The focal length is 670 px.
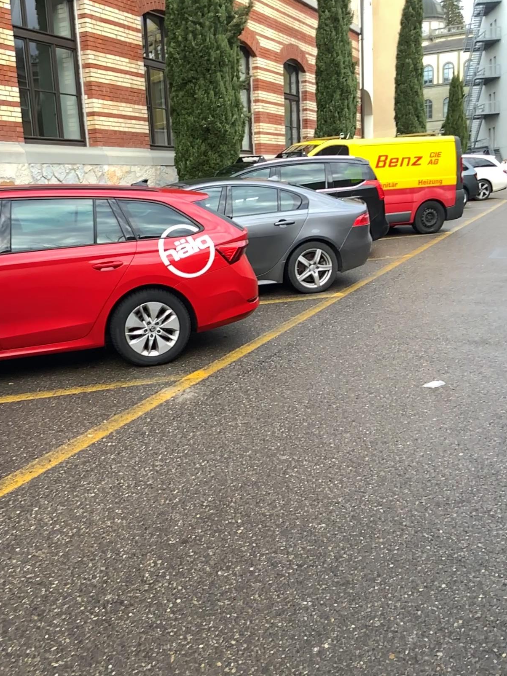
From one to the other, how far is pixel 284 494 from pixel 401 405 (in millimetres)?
1364

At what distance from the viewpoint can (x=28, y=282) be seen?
16.1ft

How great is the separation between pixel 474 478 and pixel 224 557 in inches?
52.9

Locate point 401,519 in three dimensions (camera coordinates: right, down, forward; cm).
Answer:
(65, 79, 297)

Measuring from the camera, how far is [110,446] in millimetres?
3831

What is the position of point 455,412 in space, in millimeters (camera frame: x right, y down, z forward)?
(1230, 452, 4136)

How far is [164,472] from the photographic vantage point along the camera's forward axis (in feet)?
11.5

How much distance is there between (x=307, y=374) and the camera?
4981 mm

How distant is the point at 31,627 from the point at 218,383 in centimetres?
265

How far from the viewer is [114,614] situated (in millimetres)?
2395

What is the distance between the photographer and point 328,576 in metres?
2.58

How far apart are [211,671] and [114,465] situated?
1628mm

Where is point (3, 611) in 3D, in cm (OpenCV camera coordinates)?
(-90, 99, 243)

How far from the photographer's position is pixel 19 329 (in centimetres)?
494

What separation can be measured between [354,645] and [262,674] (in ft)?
1.05

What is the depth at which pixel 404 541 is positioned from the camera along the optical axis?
280cm

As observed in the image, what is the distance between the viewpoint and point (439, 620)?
2323mm
